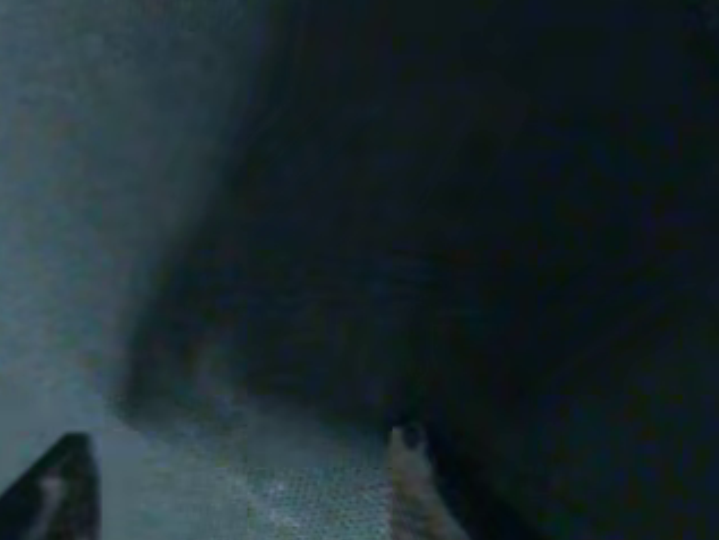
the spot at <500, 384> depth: 95mm
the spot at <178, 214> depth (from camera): 96mm
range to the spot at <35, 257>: 102mm
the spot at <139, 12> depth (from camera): 89mm
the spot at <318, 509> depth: 106mm
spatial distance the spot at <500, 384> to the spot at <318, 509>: 32mm
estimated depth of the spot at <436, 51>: 85mm
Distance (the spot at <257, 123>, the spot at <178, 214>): 17mm
